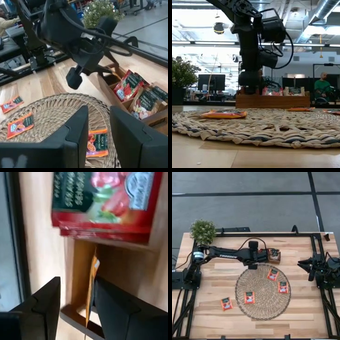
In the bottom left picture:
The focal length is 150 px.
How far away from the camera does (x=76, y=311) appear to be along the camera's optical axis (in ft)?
0.480

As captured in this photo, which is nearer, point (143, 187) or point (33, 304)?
point (33, 304)

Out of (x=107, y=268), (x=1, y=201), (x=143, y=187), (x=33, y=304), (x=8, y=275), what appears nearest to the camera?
(x=33, y=304)

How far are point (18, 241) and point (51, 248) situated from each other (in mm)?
69

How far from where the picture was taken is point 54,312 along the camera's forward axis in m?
0.077

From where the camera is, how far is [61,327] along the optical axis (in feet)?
0.844

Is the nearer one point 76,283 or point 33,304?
point 33,304

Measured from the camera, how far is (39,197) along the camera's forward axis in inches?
8.73

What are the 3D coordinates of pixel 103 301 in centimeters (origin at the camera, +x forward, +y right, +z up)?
(8.5, 1.1, -2.5)

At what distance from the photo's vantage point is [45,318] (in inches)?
2.30

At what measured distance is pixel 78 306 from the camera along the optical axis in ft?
0.492

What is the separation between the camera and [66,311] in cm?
14.6

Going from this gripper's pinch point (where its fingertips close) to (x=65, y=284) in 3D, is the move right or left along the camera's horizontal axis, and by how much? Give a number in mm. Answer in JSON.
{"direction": "left", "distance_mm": 24}

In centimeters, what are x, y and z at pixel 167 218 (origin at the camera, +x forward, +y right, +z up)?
(12.9, 6.5, 2.9)

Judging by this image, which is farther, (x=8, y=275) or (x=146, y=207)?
(x=8, y=275)

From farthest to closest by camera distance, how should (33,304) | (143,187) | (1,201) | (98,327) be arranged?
(1,201), (98,327), (143,187), (33,304)

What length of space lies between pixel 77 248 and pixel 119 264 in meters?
0.054

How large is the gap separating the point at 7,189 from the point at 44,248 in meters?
0.117

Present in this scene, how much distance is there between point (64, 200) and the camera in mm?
105

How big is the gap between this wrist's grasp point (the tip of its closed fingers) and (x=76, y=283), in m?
0.031

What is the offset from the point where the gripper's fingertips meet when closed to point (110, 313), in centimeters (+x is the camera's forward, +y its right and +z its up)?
(-3.3, 1.8, -0.8)

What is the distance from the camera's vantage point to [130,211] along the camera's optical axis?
4.22 inches

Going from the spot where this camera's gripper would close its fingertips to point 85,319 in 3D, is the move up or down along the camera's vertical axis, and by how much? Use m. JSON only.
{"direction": "down", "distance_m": 0.038}

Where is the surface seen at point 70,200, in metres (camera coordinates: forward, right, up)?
(0.104, -0.009, 0.039)

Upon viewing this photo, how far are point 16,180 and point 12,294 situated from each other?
2.247m

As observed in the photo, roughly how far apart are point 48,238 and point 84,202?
137mm
